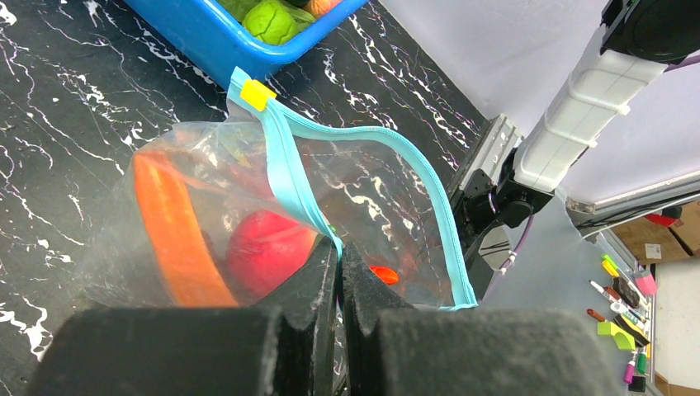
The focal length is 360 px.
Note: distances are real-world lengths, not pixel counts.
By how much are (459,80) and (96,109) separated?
628 mm

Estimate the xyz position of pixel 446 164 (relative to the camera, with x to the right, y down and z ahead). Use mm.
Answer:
(180, -64, 620)

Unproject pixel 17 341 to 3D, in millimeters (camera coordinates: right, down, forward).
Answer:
(-258, 111, 279)

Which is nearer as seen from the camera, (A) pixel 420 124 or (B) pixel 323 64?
(B) pixel 323 64

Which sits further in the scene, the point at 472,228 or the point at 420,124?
the point at 420,124

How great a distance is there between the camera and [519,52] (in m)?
0.659

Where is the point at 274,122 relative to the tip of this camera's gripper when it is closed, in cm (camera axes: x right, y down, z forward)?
(-2.9, -5.4, 1.0)

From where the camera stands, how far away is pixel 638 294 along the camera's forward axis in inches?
30.43

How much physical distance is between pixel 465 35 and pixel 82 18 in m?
0.616

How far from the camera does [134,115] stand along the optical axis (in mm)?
384

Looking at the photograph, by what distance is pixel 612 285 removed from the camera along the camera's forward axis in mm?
752

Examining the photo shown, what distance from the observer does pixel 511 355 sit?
0.031m

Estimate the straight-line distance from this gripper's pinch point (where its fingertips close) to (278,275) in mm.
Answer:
42

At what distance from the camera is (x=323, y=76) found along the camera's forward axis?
0.545m

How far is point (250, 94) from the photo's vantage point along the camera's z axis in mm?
167

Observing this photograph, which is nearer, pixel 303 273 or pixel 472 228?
pixel 303 273

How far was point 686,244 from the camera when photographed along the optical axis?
7.574ft

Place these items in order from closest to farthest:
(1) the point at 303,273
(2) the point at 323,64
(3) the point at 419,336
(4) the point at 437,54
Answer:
(3) the point at 419,336 → (1) the point at 303,273 → (2) the point at 323,64 → (4) the point at 437,54

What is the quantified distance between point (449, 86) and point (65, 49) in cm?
60.9

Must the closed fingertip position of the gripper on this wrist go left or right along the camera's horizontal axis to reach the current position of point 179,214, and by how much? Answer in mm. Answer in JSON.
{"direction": "left", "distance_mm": 84}

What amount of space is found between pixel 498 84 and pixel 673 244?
8.366 feet

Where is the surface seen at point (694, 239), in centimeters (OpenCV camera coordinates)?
(225.4, 24.5, 226.5)

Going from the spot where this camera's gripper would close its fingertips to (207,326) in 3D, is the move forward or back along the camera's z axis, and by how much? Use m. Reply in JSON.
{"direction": "back", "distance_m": 0.115}

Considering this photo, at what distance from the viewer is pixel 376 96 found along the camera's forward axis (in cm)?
58.9

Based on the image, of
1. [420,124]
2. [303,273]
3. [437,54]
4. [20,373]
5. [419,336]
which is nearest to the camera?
[419,336]

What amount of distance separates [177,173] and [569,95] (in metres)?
0.383

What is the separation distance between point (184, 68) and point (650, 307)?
1024 millimetres
